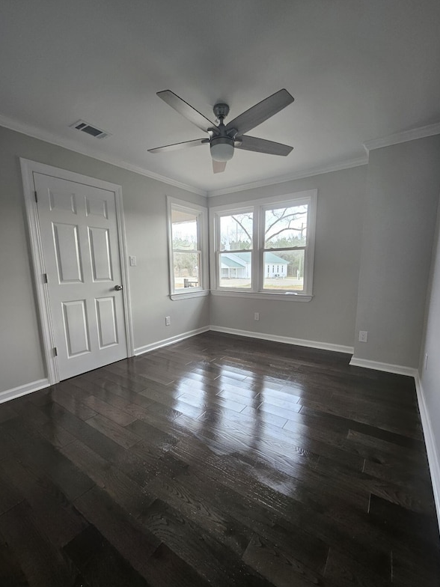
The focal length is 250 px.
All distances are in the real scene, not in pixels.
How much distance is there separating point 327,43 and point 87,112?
186 centimetres

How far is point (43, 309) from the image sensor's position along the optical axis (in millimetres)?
2571

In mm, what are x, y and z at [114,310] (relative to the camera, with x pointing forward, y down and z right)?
(3224, 223, -1322)

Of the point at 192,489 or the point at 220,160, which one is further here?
the point at 220,160

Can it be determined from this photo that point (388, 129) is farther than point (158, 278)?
No

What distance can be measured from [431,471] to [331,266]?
8.17 feet

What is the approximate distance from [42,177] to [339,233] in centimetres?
341

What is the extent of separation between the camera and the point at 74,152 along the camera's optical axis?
2791 mm

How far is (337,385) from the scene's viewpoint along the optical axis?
2.50 metres

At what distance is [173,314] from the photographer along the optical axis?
4.06 meters

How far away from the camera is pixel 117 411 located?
7.01 feet

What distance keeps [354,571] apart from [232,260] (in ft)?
12.7

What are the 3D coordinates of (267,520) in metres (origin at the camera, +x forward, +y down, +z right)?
(1.19, 1.11, 0.23)

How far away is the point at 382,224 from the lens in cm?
272

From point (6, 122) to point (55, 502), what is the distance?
114 inches

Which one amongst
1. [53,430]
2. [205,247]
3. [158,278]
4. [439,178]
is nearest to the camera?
[53,430]

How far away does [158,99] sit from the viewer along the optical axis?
202 centimetres

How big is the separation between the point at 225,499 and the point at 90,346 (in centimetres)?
233

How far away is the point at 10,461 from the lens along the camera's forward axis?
5.30 ft

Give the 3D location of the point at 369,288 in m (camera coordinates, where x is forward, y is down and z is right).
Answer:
(2.84, -0.05, 1.70)

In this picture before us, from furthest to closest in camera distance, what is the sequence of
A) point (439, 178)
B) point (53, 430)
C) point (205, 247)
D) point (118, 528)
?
1. point (205, 247)
2. point (439, 178)
3. point (53, 430)
4. point (118, 528)

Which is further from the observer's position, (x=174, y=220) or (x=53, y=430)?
(x=174, y=220)

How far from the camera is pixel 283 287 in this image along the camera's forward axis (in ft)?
12.9
